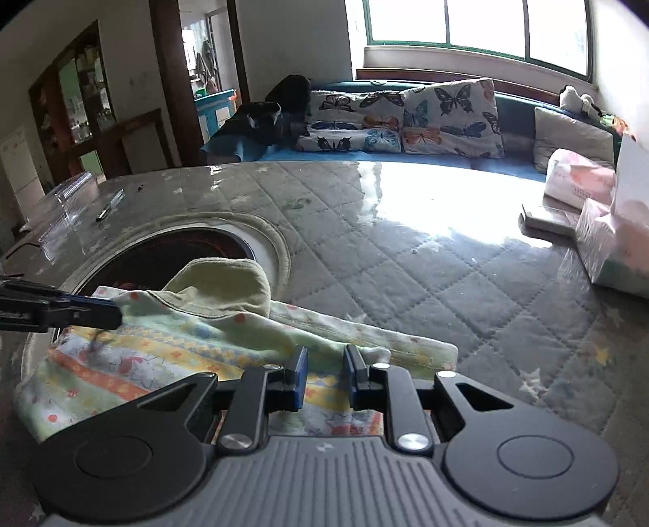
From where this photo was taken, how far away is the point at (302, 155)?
I'd estimate 155.3 cm.

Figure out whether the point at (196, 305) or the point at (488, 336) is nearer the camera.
That would be the point at (488, 336).

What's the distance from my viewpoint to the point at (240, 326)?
About 18.8 cm from the camera.

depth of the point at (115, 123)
Estimated at 212.9 cm.

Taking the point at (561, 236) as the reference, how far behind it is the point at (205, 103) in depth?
Around 241.3 cm, I think.

